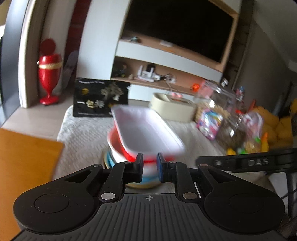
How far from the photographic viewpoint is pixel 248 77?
250.4 centimetres

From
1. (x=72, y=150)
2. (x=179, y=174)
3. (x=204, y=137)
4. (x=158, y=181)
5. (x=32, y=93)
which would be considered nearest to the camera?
(x=179, y=174)

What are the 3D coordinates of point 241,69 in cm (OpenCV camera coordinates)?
(199.2, -114.3, 234.6)

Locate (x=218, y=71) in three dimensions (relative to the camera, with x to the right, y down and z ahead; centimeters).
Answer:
(116.4, -86.6, 202.0)

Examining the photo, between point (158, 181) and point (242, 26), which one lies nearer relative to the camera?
point (158, 181)

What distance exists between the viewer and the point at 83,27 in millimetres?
1238

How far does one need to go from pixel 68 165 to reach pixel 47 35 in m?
1.586

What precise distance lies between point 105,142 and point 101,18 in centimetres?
157.0

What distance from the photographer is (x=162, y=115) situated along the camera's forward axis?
0.696m

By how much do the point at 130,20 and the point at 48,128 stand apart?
1.566m

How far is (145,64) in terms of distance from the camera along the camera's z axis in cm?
200.3

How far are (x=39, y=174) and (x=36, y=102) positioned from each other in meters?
1.567

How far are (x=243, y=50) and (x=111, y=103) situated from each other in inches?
108.02

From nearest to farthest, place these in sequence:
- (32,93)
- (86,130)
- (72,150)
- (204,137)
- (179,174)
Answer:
(179,174) → (72,150) → (86,130) → (204,137) → (32,93)

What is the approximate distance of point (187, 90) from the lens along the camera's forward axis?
7.470 feet

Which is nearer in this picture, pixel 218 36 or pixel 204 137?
pixel 204 137

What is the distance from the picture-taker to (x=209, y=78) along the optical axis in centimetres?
204.9

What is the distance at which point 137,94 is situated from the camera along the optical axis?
1.921 metres

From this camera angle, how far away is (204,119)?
2.284 feet

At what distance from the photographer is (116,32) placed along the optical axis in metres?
1.374

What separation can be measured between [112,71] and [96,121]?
1.439m

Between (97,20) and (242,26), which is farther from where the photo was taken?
(242,26)

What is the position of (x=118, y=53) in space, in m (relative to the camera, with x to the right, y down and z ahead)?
(-0.382, -0.859, 1.551)
